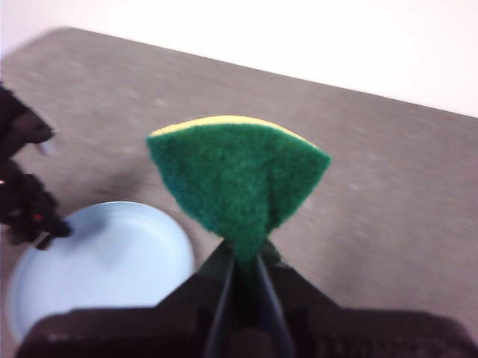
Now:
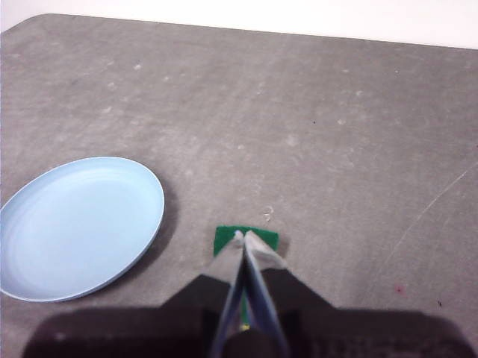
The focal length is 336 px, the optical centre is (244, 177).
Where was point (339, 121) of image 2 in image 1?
[353, 186]
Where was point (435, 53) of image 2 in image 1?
[445, 119]
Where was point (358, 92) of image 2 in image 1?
[372, 155]
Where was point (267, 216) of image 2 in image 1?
hidden
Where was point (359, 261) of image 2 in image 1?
hidden
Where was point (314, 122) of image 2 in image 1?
[330, 185]
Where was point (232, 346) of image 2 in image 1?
on the gripper
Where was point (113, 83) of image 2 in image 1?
[136, 119]
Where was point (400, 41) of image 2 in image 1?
[413, 102]
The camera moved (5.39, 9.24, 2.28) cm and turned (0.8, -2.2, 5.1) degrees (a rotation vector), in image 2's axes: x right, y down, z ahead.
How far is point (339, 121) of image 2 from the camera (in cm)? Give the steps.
In image 1: (353, 186)
Lens distortion: small
Without the rotation = (353, 186) rotated by (-0.8, 2.2, -5.1) degrees = (368, 180)
Disparity in y = 180 - 121 = 59 px
Pixels from centre = 180 - 177 = 3 px
Depth = (focal length * move down - pixels from centre * move ahead) / disparity = (336 * 9.24 - 3 * 2.28) / 59 = (3104.64 - 6.84) / 59 = 3097.8 / 59 = 52.5 cm
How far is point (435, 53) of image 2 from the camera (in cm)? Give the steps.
In image 1: (445, 119)
Lens distortion: small
Without the rotation = (445, 119) rotated by (-0.8, 2.2, -5.1) degrees = (456, 104)
Disparity in y = 104 - 53 = 51 px
Pixels from centre = 104 - 177 = -73 px
Depth = (focal length * move down - pixels from centre * move ahead) / disparity = (336 * 9.24 - (-73) * 2.28) / 51 = (3104.64 - (-166.44)) / 51 = 3271.08 / 51 = 64.1 cm
